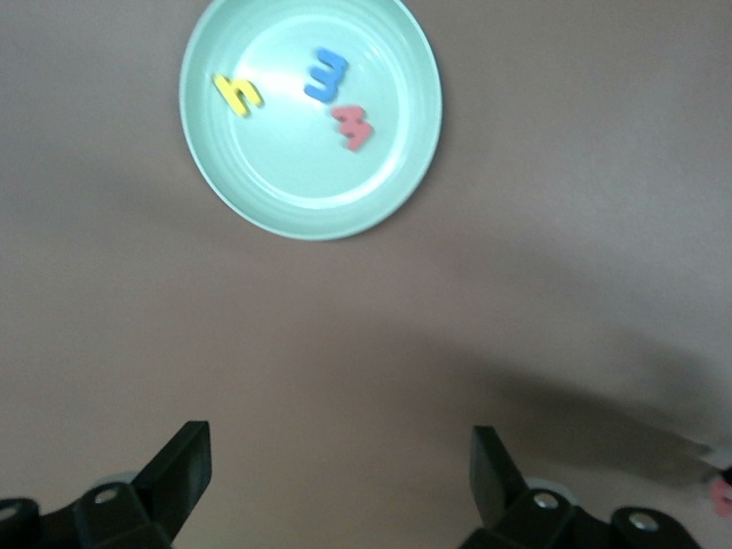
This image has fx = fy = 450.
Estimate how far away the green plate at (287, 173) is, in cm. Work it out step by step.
Real size ≈ 19.8 cm
Opposite edges: (181, 120), (440, 120)
Apparent size = 440 - 181 = 259 px
Depth = focal length * real size / apparent size = 450 * 19.8 / 259 = 34.4 cm
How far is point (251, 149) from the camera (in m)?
0.365
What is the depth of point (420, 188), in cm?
37.4
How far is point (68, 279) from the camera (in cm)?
40.8
